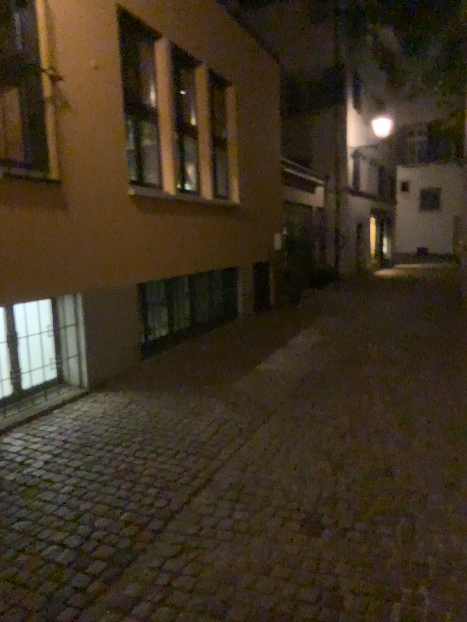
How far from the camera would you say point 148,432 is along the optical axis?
409cm

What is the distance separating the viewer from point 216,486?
322 cm

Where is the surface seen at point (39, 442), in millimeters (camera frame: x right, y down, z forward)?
(-1493, 1066, 3924)

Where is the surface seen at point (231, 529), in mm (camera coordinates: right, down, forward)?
(-7, 1214, 2734)

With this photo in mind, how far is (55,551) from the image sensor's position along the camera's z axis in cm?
261

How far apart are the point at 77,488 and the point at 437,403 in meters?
3.05

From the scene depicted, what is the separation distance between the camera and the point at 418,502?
2.88 m

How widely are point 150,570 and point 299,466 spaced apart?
131 centimetres

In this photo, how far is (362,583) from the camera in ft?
7.40

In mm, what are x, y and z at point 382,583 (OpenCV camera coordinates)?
(659, 1232, 2244)

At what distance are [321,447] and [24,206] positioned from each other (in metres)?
3.13

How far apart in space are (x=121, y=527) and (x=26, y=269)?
2506mm

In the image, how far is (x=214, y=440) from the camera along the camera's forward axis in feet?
12.9

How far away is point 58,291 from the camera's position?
4.80 m

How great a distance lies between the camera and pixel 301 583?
2281 mm

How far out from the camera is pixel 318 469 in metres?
3.38
